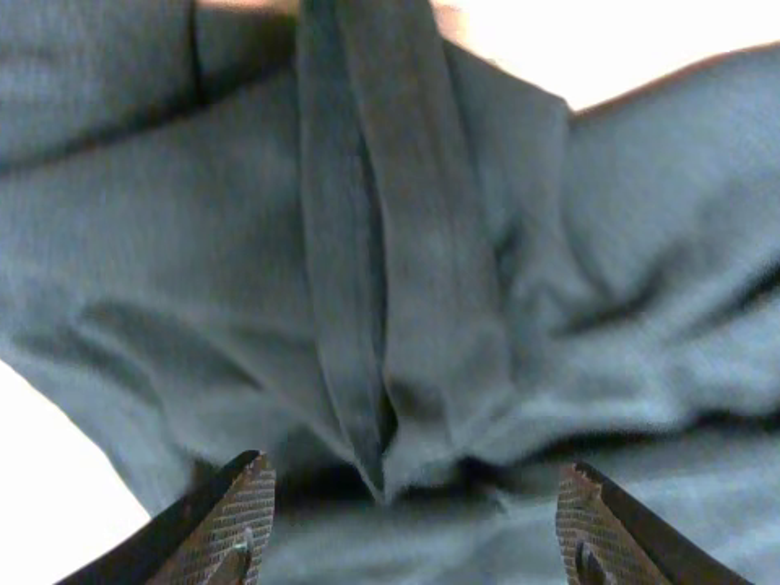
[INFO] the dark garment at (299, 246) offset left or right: Left: 1.5 inches
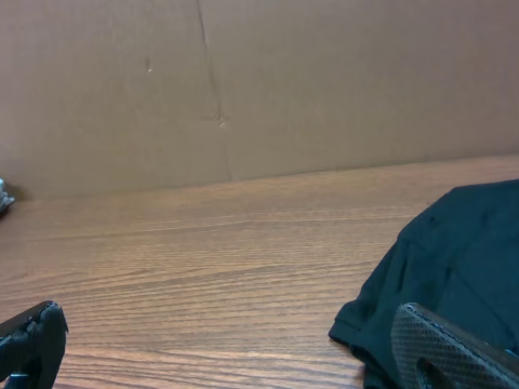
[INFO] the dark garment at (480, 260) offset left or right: Right: 9.0 inches
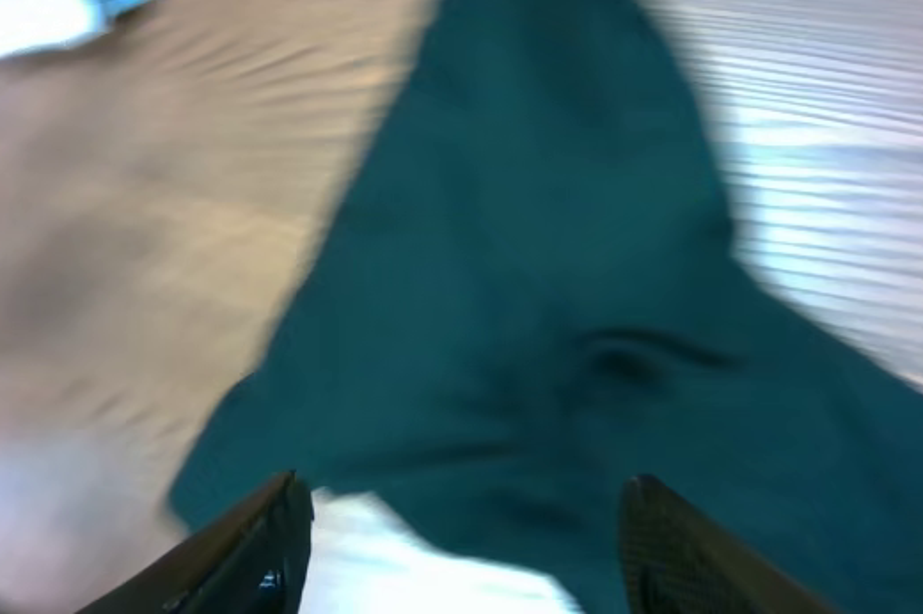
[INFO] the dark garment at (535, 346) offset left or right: Right: 1.7 inches
